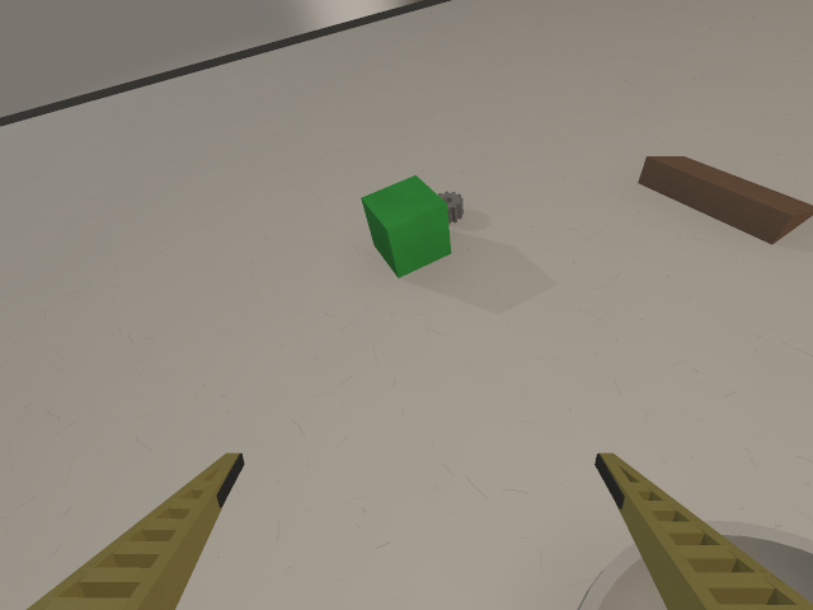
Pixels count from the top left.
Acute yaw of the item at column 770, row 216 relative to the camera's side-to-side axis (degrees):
58
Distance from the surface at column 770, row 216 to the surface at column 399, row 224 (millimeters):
220
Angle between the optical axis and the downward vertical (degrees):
42
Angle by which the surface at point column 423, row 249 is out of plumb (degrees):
0
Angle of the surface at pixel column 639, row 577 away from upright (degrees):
21
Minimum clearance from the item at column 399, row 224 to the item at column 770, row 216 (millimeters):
154
